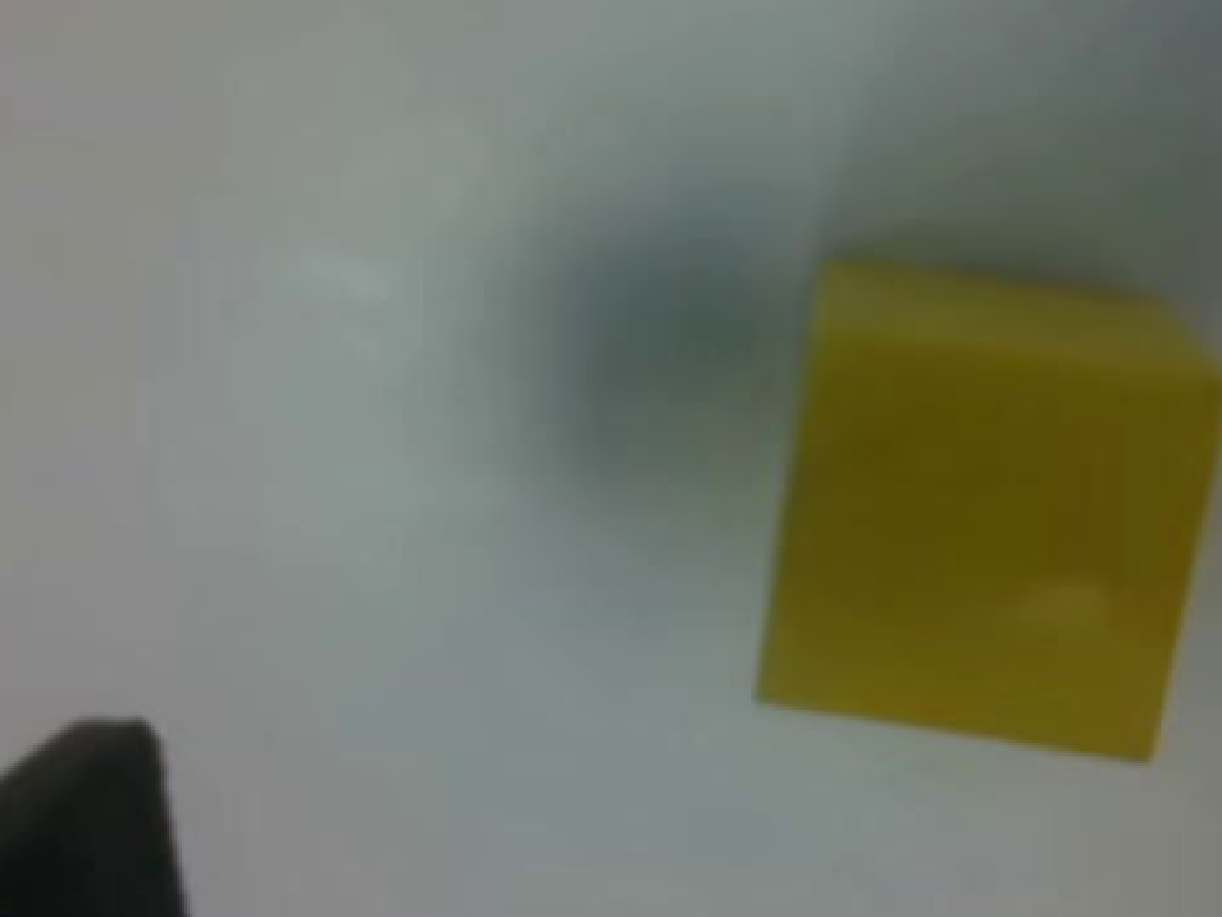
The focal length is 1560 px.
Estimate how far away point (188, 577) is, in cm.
18.6
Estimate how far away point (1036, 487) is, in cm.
14.2
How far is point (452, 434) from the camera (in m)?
0.18
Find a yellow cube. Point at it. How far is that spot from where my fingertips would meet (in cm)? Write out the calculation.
Where the fingertips would meet: pixel (706, 772), depth ≈ 12.0 cm
Yellow cube: pixel (987, 513), depth ≈ 14.2 cm
Forward = object depth - fingertip depth = 14.2 - 12.0 = 2.2 cm
Right of the fingertips ≈ 2.6 cm
Down from the fingertips ≈ -1.8 cm
Distance = √(forward² + right² + down²) = √(2.2² + 2.6² + (-1.8)²) = 3.9 cm
